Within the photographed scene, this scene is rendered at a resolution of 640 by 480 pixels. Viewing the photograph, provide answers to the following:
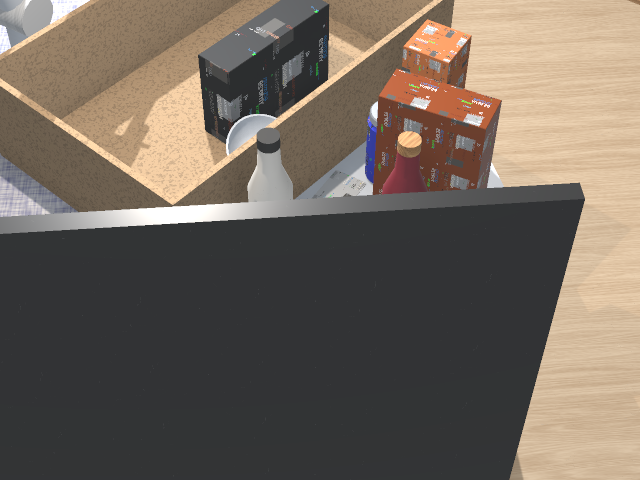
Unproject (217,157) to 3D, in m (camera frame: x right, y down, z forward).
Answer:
(-0.157, -0.126, 1.694)

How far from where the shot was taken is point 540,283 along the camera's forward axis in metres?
1.07

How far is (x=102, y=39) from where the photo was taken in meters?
1.73

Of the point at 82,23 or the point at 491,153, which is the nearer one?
the point at 491,153

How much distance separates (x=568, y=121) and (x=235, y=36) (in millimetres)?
1486

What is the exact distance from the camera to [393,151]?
1.50 meters

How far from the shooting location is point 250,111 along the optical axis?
1.69m

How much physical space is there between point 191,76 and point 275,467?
0.77m

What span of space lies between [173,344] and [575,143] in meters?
1.97

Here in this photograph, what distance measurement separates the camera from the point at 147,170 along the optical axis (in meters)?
1.67

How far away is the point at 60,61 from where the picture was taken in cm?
168.1

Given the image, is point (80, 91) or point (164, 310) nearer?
point (164, 310)

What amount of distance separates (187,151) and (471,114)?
1.601 ft

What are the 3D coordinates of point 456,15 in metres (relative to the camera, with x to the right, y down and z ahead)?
(0.395, -0.649, 3.206)

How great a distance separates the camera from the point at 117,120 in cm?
174.7

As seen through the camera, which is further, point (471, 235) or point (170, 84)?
point (170, 84)

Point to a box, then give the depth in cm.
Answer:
[265, 64], 165.2 cm

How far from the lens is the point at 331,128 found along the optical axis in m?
1.62
